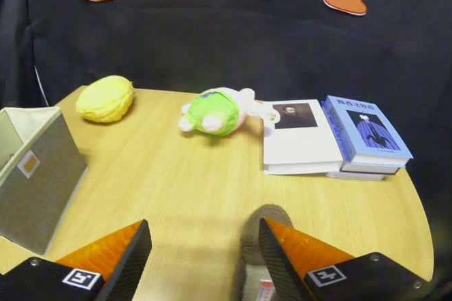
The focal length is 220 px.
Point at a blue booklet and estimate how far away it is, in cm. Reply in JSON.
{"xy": [372, 145], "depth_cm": 35.4}
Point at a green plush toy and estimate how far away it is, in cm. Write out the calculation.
Location: (221, 107)
Opposite edges: (179, 122), (256, 102)
Size in the image = sqrt((256 - 179)^2 + (122 - 102)^2) = 80 px
Actual size: about 18.4 cm
Distance = focal length * actual size / size in the image = 220 * 18.4 / 80 = 50.6 cm
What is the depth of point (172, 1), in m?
0.602
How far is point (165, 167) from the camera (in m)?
0.455
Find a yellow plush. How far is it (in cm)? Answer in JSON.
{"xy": [103, 103], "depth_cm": 53.0}
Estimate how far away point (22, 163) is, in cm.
23.6
